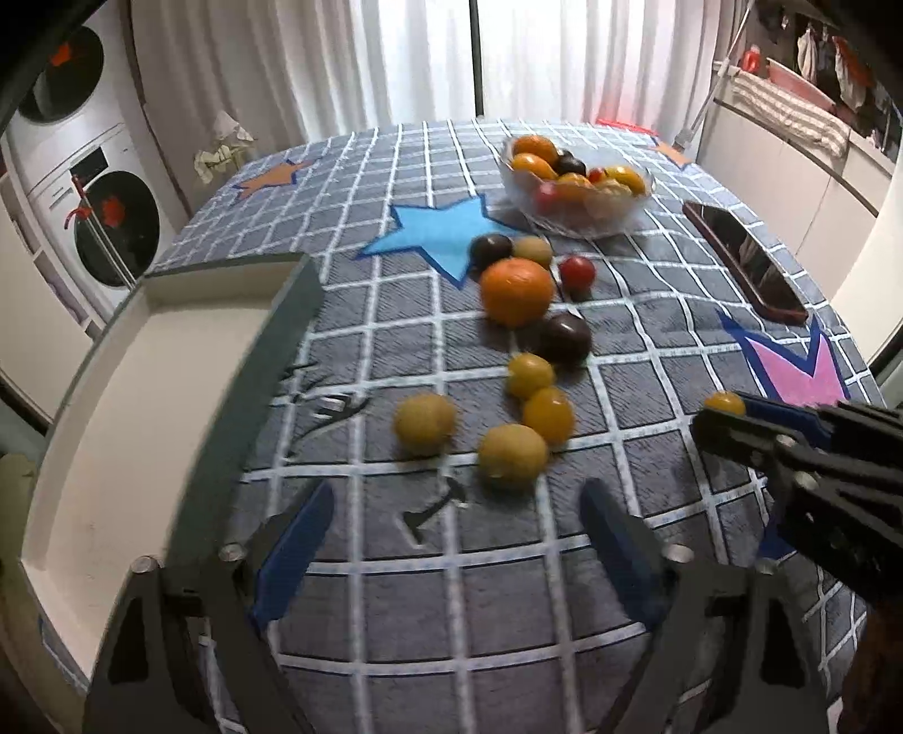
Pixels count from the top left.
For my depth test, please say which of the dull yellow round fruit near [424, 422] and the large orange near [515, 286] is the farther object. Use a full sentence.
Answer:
As for the dull yellow round fruit near [424, 422] and the large orange near [515, 286], the farther away is the large orange.
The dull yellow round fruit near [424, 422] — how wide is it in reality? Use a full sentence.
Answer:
A grasp on the dull yellow round fruit near [424, 422] requires a jaw opening of about 0.025 m.
